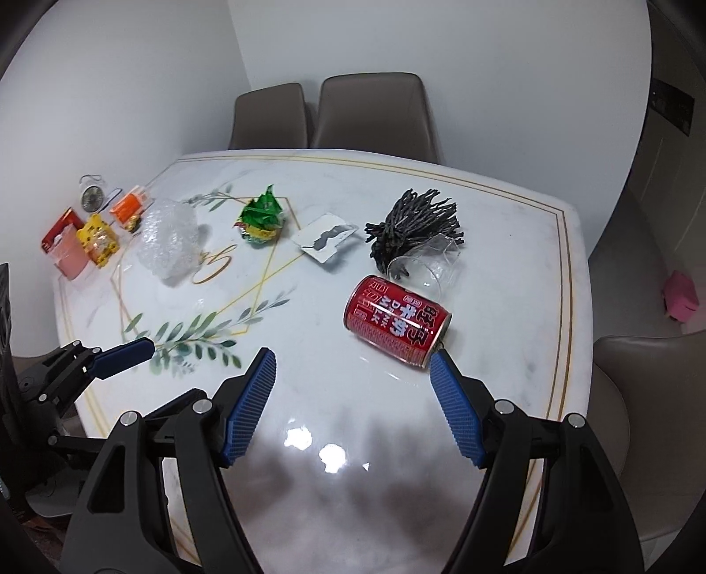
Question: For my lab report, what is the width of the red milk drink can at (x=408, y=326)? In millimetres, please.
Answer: 59 millimetres

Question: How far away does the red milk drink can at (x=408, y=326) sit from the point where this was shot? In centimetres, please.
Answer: 22.8 centimetres

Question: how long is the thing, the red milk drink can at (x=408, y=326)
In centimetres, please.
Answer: 9.1 centimetres

